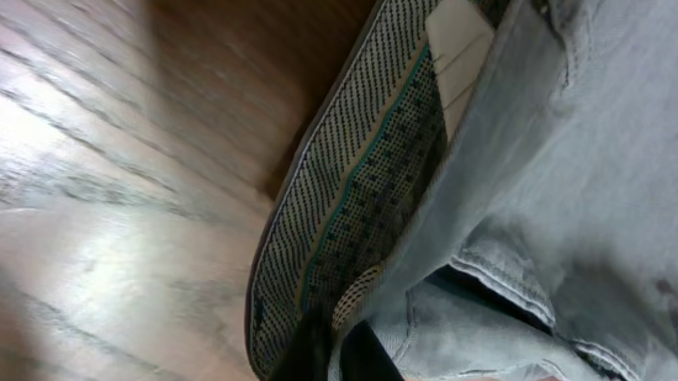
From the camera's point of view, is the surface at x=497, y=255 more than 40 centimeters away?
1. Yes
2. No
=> 2
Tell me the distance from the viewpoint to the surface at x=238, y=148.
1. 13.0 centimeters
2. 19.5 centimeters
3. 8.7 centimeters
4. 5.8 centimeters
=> 1
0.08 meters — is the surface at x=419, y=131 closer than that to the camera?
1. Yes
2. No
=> 2
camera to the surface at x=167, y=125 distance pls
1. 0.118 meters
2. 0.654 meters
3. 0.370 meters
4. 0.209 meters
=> 1
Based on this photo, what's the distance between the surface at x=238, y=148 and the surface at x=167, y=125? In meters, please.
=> 0.023 meters
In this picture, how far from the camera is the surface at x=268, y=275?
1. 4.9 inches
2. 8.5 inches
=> 1
